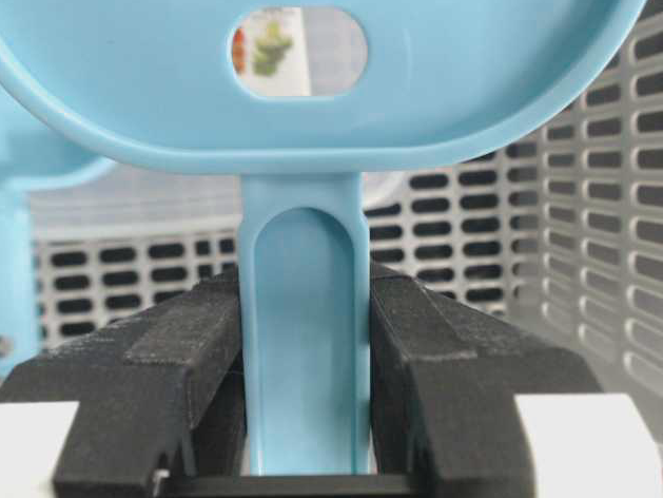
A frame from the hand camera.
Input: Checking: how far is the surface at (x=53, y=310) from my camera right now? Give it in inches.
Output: 15.4
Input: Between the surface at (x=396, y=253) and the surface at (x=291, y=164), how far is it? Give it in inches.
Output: 11.5
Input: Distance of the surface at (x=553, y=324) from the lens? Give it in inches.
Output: 15.0
